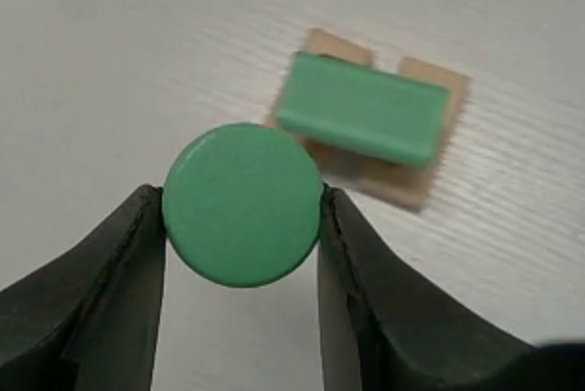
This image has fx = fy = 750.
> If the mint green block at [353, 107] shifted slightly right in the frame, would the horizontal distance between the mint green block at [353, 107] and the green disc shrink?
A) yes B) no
B) no
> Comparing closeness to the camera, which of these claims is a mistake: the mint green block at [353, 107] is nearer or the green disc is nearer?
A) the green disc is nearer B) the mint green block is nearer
B) the mint green block is nearer
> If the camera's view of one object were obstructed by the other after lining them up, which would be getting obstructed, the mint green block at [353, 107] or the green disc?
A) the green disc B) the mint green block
B) the mint green block
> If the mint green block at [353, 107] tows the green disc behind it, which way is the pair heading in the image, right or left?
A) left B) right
B) right
